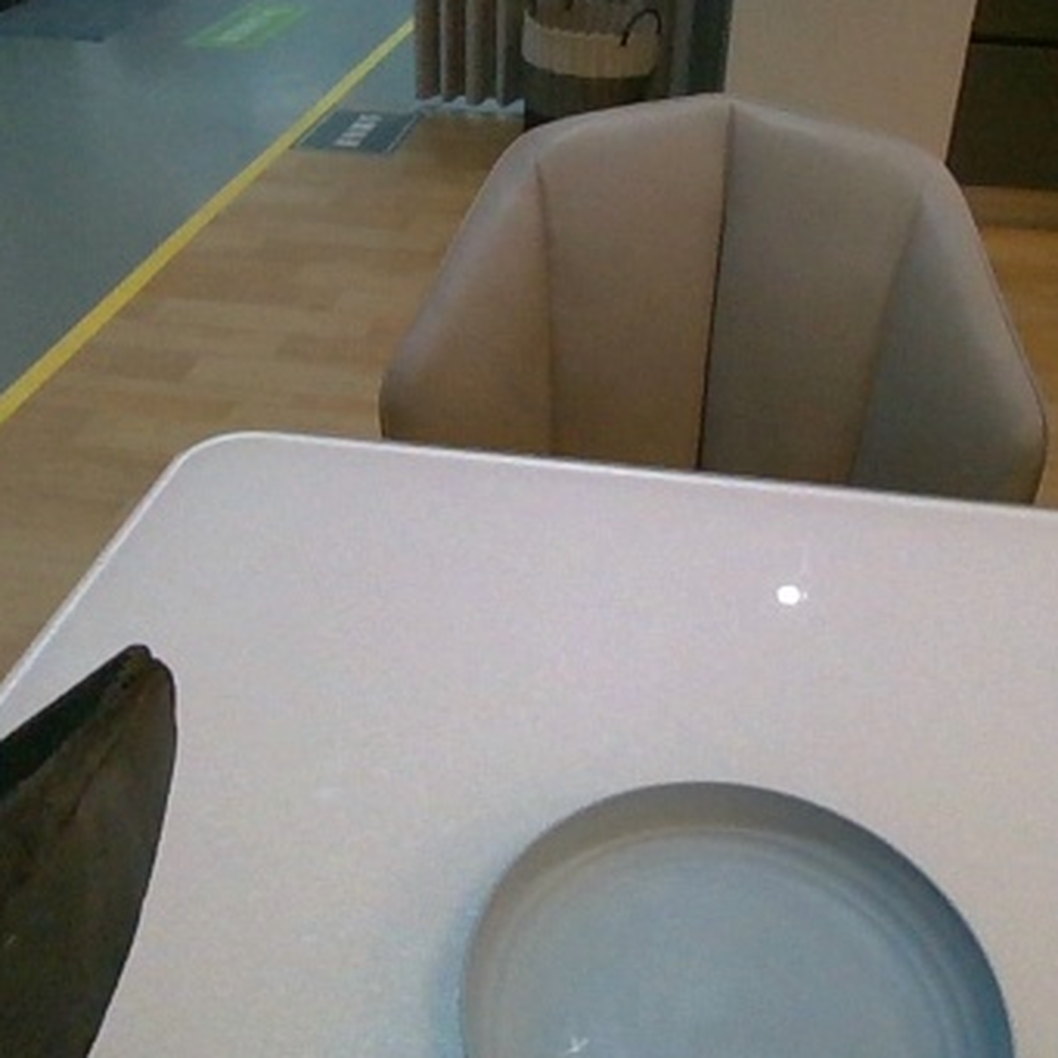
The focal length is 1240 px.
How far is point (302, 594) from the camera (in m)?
0.704
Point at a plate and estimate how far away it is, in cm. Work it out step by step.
Position in the image: (736, 981)
Opposite edges: (466, 974), (994, 974)
Apparent span = 994 − 466 = 528 px
Actual span ≈ 19.3 cm
Distance from the camera = focal length × actual span / apparent span = 1240 × 19.3 / 528 = 45.3 cm
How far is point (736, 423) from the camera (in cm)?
95.0
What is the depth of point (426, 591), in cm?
70.6
